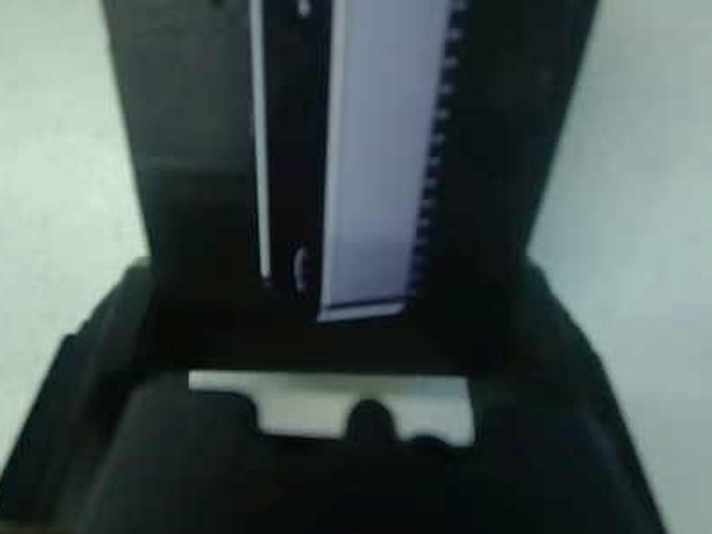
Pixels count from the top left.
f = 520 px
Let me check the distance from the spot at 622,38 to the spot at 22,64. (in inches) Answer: It comes to 5.3 inches.
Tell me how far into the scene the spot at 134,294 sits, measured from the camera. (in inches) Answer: The depth is 3.4 inches.
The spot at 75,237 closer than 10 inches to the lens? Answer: Yes
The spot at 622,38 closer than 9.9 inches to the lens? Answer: Yes
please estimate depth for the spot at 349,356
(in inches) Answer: Estimated at 3.6 inches.
